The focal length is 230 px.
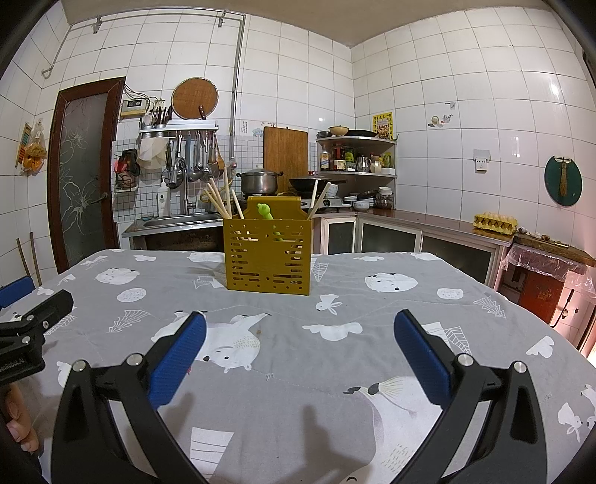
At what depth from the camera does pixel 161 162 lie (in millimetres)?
1280

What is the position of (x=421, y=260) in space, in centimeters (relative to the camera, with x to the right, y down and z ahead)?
(32.9, 4.3, 55.5)

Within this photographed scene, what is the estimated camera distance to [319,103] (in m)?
1.944

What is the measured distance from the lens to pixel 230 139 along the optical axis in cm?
159.4

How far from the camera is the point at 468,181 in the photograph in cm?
134.2

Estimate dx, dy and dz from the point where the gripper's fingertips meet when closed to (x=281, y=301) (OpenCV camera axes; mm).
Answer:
(-28, 56, 232)

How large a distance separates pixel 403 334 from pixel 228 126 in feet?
6.080

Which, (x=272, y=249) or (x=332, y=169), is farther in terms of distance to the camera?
(x=332, y=169)

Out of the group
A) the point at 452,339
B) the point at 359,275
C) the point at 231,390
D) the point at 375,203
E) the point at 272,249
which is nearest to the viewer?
the point at 231,390

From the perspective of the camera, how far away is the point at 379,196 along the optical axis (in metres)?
1.941

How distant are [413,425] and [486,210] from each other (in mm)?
1750

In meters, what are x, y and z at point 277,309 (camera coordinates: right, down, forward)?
(-0.032, 0.099, 0.336)

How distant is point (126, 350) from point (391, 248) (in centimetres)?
151.1

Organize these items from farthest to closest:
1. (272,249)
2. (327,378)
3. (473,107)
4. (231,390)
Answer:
1. (473,107)
2. (272,249)
3. (327,378)
4. (231,390)

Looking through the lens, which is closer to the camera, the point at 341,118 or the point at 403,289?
the point at 403,289

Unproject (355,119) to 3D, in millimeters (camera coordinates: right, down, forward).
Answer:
(625, -1376, 2205)

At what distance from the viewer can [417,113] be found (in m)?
1.579

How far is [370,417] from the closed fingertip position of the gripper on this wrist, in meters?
0.131

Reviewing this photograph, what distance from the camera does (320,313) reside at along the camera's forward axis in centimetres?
32.9

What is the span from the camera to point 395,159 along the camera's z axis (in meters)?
1.893

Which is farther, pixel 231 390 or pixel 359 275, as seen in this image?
pixel 359 275

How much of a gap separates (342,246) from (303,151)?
0.929 metres

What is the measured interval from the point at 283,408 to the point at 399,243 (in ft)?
4.587

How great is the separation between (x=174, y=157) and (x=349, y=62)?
2.196 meters

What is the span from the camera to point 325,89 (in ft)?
6.352

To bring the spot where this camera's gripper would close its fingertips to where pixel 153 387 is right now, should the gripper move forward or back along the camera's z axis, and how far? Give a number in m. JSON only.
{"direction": "back", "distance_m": 0.075}

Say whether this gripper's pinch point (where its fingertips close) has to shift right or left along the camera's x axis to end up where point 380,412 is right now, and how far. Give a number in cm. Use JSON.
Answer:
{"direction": "right", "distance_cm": 7.1}
